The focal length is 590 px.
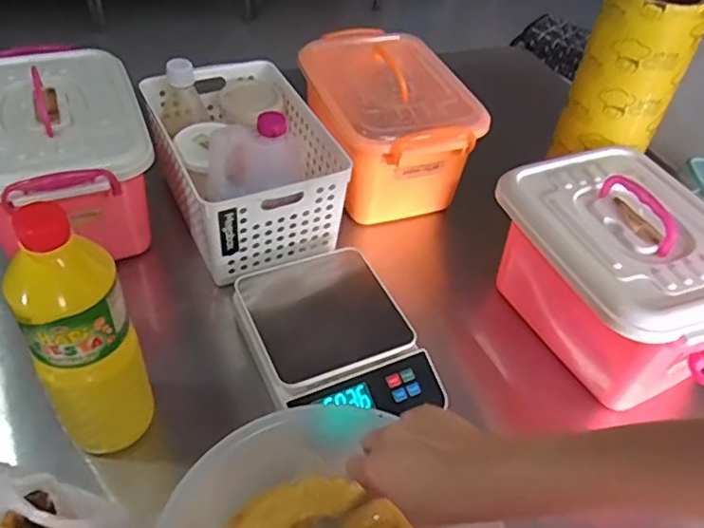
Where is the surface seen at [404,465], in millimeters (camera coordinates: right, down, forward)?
(35, 133, 392)

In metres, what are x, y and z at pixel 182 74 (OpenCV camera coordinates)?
(-0.200, -0.224, 0.703)

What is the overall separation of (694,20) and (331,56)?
0.420 metres

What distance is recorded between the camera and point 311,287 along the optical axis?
2.329 feet

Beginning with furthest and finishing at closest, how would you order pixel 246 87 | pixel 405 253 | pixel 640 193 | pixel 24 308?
pixel 405 253, pixel 246 87, pixel 640 193, pixel 24 308

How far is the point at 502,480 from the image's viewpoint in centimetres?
36.9

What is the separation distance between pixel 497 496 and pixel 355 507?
163mm

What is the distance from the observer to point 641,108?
0.674 meters

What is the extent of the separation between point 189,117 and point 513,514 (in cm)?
63.1

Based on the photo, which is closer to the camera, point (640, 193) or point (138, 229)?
point (640, 193)

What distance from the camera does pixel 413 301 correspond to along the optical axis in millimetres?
881

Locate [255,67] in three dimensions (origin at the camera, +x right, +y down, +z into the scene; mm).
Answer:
(-128, -261, 791)

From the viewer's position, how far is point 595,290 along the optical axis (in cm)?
53.4

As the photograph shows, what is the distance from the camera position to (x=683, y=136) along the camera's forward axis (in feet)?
3.359

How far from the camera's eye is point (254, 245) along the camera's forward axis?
2.210 feet

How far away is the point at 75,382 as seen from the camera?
19.10 inches

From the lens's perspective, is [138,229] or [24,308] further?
[138,229]

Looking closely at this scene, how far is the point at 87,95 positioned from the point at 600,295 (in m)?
0.593

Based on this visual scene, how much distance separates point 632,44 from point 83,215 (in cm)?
61.1

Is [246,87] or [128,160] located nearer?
[128,160]

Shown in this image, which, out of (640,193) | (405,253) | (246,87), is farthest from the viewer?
(405,253)

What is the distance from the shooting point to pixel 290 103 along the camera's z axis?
30.34 inches

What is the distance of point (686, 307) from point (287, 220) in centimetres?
40.6
